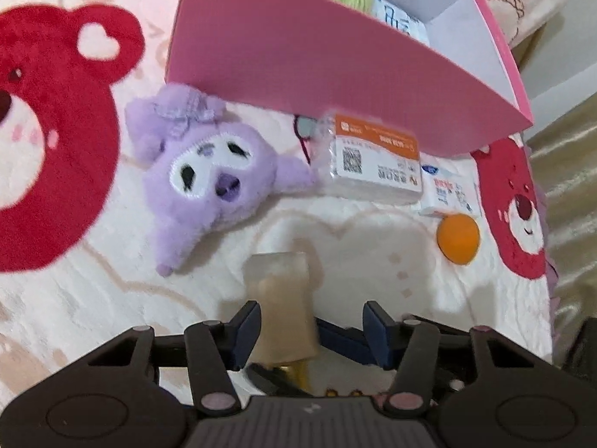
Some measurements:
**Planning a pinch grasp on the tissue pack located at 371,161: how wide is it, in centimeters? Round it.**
6 cm

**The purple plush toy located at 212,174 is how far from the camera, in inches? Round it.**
6 in

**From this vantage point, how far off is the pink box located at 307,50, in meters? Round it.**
0.15 m

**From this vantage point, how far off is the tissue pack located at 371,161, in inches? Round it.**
8 in

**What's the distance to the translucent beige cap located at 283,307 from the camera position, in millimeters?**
159 mm

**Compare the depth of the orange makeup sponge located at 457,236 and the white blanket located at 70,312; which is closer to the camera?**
the white blanket

